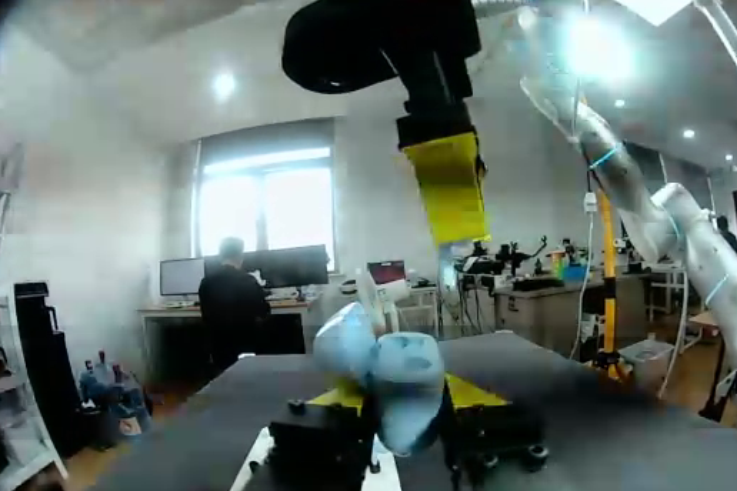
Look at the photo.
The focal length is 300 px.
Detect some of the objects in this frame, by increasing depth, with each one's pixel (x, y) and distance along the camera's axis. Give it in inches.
- yellow metal pole: [609, 346], 34.0 in
- white storage box: [649, 358], 48.5 in
- wooden desk: [546, 317], 57.9 in
- wooden desk: [150, 316], 72.8 in
- computer monitor: [177, 277], 86.8 in
- computer monitor: [212, 263], 91.0 in
- computer monitor: [390, 271], 95.1 in
- computer monitor: [300, 266], 95.4 in

